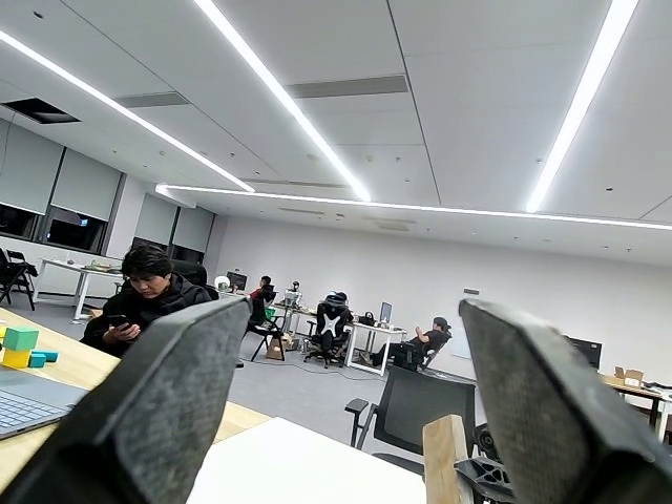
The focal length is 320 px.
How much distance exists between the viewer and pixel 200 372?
68mm

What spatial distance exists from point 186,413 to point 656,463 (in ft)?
0.259

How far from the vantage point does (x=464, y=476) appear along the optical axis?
0.834 ft

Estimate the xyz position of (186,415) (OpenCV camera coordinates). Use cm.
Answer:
(-3.2, 2.8, 6.4)

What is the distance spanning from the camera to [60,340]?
998 mm

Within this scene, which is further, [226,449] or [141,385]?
[226,449]

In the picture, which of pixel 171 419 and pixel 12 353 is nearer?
pixel 171 419

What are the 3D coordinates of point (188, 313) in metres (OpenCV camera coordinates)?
(-0.035, 0.008, 0.071)

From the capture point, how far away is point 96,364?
2.834 ft

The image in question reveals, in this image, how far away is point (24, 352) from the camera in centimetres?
75.7

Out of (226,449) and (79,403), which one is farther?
(226,449)

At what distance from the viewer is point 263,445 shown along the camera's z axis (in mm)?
621

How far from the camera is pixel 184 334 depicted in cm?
6.3

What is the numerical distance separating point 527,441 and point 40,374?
1025 millimetres

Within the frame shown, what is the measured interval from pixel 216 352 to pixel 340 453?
2.220ft

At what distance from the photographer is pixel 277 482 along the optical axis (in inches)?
20.28

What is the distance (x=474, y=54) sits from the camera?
183.0 centimetres

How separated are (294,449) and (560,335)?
67.4 cm

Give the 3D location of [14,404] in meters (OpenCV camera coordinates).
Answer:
(-0.596, 0.226, 0.557)

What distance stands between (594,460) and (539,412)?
1.3cm

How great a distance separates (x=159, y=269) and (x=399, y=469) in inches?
53.08
